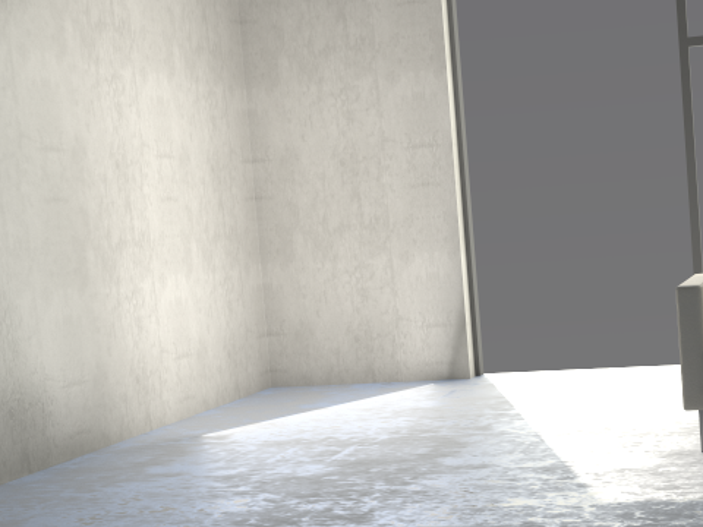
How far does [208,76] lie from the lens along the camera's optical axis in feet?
23.3

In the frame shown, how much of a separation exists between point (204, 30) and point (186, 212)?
41.4 inches

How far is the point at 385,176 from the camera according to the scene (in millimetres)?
7293

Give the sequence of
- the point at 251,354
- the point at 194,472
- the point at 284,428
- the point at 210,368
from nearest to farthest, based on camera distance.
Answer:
the point at 194,472 → the point at 284,428 → the point at 210,368 → the point at 251,354

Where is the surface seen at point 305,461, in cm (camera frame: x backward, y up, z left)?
(-502, -77, 18)

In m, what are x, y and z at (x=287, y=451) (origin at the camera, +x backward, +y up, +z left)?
(-5.29, -0.76, 0.26)

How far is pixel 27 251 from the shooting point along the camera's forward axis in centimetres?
541

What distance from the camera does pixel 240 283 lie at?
731 centimetres

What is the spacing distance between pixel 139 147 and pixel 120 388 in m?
1.17

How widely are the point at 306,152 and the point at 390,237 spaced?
0.69m

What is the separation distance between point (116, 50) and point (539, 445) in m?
2.79

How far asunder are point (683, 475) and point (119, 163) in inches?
125

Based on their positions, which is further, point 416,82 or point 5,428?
point 416,82

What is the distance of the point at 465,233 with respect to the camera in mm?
7275

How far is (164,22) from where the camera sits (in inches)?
263

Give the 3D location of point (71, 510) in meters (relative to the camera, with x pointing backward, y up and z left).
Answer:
(-4.50, -0.84, 0.95)

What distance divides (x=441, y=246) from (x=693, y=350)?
2866 mm

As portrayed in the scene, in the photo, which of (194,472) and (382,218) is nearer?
(194,472)

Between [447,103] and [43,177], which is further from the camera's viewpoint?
[447,103]

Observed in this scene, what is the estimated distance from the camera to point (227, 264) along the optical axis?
23.5 feet

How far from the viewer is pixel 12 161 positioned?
5362 millimetres

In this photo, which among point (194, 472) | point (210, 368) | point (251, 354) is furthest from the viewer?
point (251, 354)

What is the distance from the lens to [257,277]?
7.52m
